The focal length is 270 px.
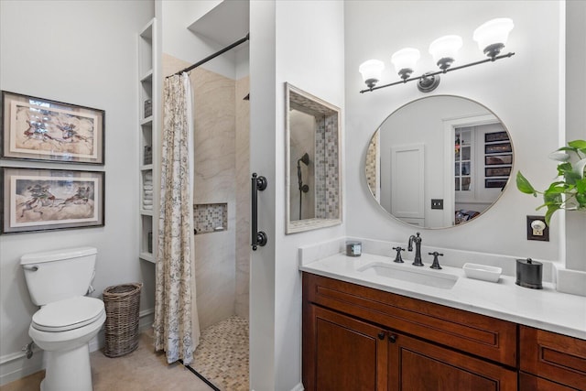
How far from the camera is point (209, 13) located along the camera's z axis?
2184 mm

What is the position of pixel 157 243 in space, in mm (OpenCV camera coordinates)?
(-1113, 390, 2203)

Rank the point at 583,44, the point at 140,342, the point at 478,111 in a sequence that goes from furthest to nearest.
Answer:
the point at 140,342, the point at 478,111, the point at 583,44

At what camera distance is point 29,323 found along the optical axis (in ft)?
6.14

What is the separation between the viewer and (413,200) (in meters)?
1.75

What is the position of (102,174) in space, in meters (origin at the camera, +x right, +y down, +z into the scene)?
(-1.55, -0.17, 2.19)

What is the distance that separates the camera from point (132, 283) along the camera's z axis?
7.66ft

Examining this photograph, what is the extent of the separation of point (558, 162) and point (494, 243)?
495mm

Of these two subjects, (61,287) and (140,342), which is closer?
(61,287)

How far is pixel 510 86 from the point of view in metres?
1.44

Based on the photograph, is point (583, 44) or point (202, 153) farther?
point (202, 153)

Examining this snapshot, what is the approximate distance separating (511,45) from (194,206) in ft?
8.15

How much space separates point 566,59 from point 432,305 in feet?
3.98

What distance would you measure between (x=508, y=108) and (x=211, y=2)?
2.22m

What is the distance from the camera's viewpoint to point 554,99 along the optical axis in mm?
1326

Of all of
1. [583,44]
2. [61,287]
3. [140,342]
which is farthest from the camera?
[140,342]

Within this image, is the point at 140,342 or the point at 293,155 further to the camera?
the point at 140,342

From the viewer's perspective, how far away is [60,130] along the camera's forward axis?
6.50ft

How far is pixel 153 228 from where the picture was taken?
224 centimetres

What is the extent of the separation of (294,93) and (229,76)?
1458 mm

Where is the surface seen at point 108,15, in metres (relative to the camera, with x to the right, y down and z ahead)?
(-1.53, -1.50, 2.23)

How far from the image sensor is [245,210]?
2652mm

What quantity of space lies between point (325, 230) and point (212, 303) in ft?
4.75
